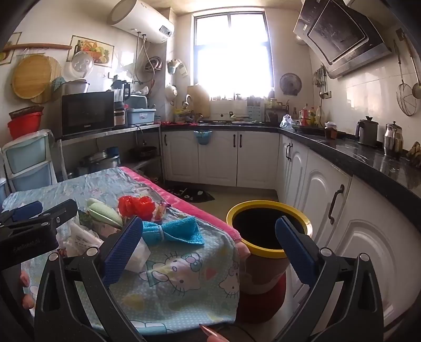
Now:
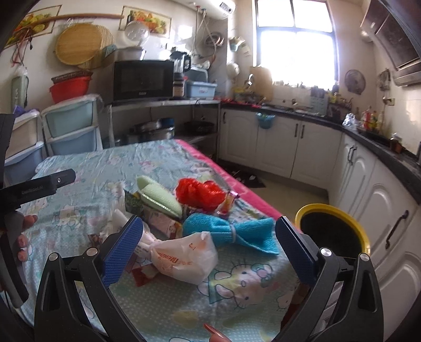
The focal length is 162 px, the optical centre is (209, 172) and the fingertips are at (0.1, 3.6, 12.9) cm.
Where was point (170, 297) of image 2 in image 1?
[120, 285]
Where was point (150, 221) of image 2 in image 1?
[100, 233]
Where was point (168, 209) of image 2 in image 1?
[110, 219]
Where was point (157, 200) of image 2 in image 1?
[102, 213]
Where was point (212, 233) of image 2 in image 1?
[144, 232]
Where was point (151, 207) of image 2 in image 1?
[99, 221]
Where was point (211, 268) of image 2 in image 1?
[145, 258]
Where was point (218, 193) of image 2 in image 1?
[148, 203]
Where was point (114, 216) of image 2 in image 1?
[72, 228]
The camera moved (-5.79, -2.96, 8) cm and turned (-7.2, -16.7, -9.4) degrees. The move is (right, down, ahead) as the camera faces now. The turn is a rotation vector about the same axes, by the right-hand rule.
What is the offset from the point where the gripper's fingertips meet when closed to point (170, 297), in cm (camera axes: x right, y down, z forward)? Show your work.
Same point in image 1: (120, 285)
Lens distortion: noticeable, but triangulation still works here
Without the rotation = (120, 285) rotated by (7.2, 16.7, 9.4) degrees = (166, 237)
Parallax in y = 237 − 297 = -60 px
Pixels from centre = 237 − 172 = 65 px
Depth = (focal length × move down − pixels from centre × move ahead) / parallax = (162 × (-2.96) − 65 × 8) / (-60) = (-479.52 − 520) / (-60) = -999.52 / (-60) = 16.7 cm
Right of the camera ≈ -5.2 cm
Down from the camera ≈ 17.0 cm
Offset = (right, down, depth) − fingertips = (-5.2, 17.0, 16.7) − (0.1, 3.6, 12.9) = (-5.3, 13.4, 3.8) cm
Between the fingers? no
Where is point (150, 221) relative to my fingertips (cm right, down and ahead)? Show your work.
Same point in image 1: (100, 233)
Lens distortion: too large to triangulate
Estimated depth ≈ 27.5 cm
Right of the camera ≈ -10.8 cm
Down from the camera ≈ 9.1 cm
Offset = (right, down, depth) − fingertips = (-10.8, 9.1, 27.5) − (0.1, 3.6, 12.9) = (-10.9, 5.5, 14.6) cm
Between the fingers? no
